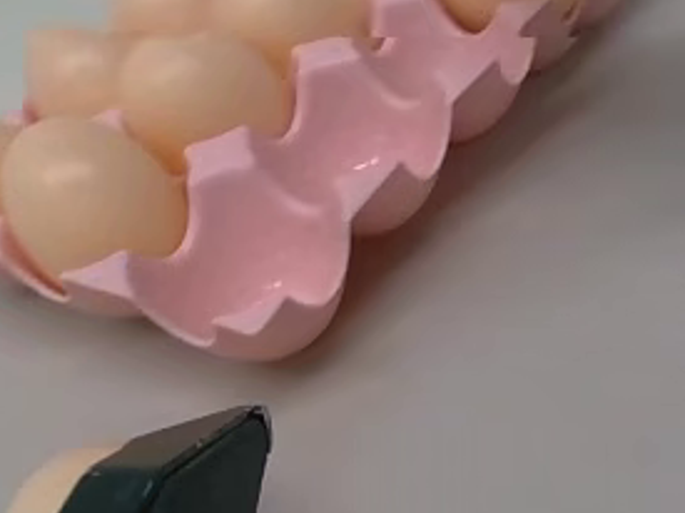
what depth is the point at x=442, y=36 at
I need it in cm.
28.7cm
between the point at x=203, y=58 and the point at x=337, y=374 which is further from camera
The point at x=203, y=58
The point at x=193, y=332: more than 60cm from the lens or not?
No
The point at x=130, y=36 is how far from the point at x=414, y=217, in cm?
10.3cm
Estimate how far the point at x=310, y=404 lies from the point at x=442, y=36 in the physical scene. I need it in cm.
12.1cm
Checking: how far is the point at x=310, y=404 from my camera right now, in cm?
22.1cm
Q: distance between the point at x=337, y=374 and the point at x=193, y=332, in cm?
3.3cm
